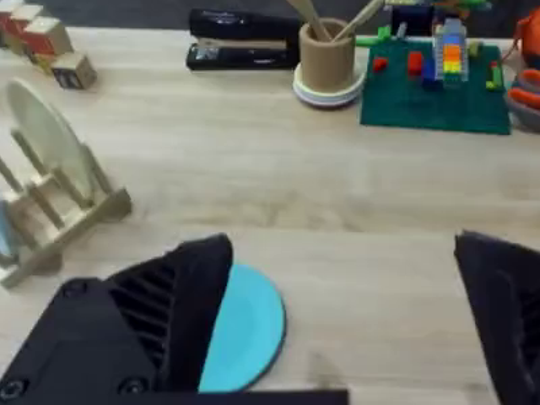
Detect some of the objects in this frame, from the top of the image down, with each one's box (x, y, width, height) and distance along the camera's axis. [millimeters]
1. wooden toy block: [8, 4, 41, 34], 562 mm
2. black stapler: [186, 9, 116, 61], 567 mm
3. wooden toy block: [22, 16, 51, 41], 545 mm
4. wooden cup: [298, 18, 57, 75], 513 mm
5. wooden toy block: [3, 31, 23, 24], 603 mm
6. green lego baseplate: [360, 39, 150, 96], 552 mm
7. wooden toy block: [51, 53, 46, 36], 553 mm
8. wooden toy block: [34, 54, 23, 22], 574 mm
9. white coaster: [293, 63, 73, 45], 536 mm
10. beige plate: [7, 80, 86, 118], 412 mm
11. light blue plate: [198, 263, 87, 130], 380 mm

